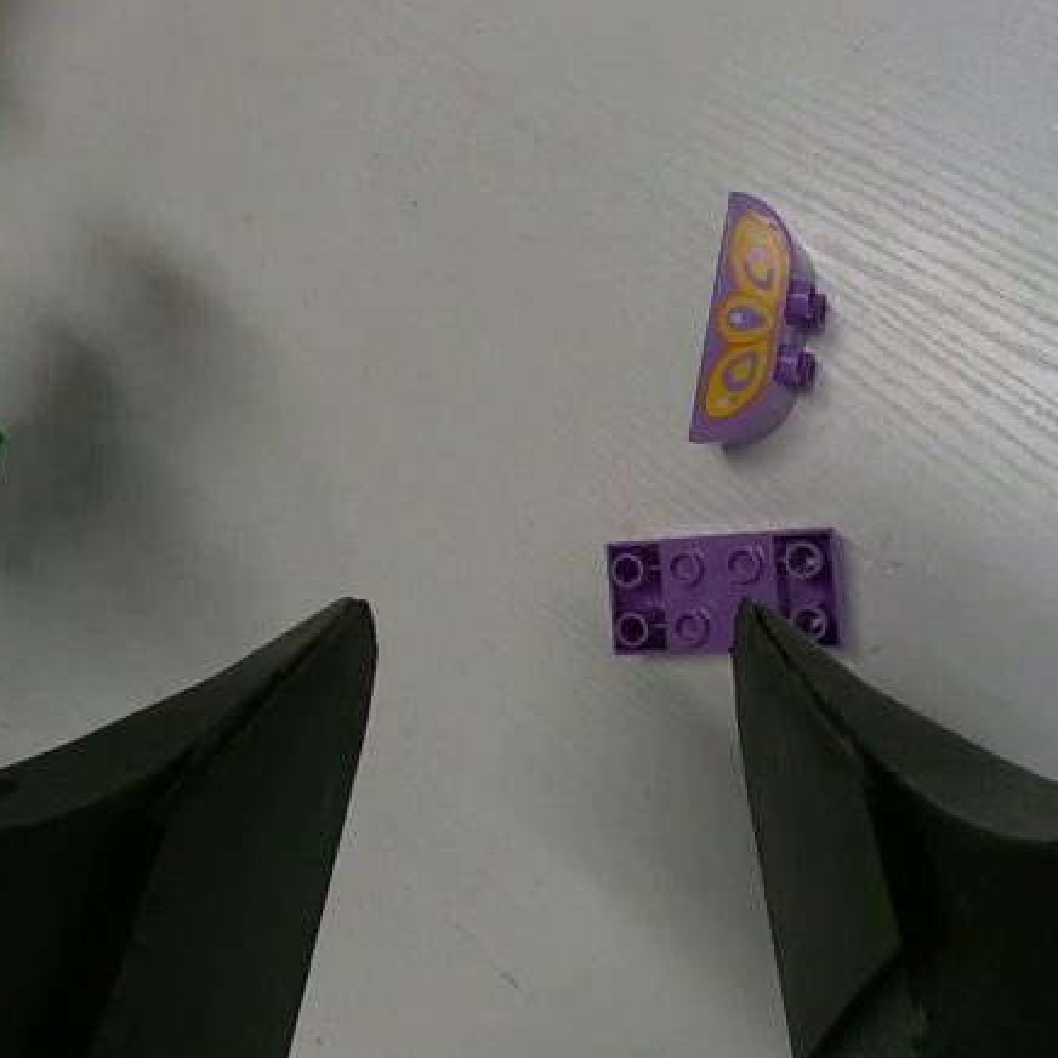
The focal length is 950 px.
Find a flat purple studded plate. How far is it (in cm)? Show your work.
Position in the image: (717, 593)
Endpoints: (611, 601), (846, 586)
Size in the image = √((846 − 611)² + (601 − 586)²) = 235 px
Real size ≈ 6.5 cm
Distance = focal length × real size / size in the image = 950 × 6.5 / 235 = 26.3 cm
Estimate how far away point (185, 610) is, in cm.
35.4
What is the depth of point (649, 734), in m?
0.281
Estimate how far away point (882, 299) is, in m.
0.252
